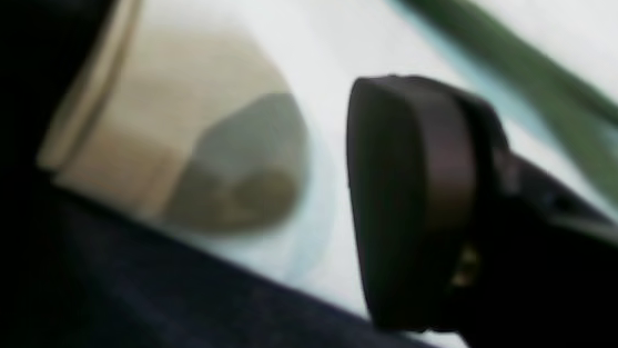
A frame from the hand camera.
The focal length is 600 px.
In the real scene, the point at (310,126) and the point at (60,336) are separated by 67 millimetres, point to point.
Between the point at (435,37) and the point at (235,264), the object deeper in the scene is the point at (435,37).
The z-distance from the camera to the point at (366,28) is 149 millimetres.
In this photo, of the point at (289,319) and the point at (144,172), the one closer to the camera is the point at (144,172).
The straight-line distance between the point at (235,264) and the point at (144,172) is 28 millimetres.
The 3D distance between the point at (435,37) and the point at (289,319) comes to 80 millimetres.
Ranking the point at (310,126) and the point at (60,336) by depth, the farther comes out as the point at (310,126).
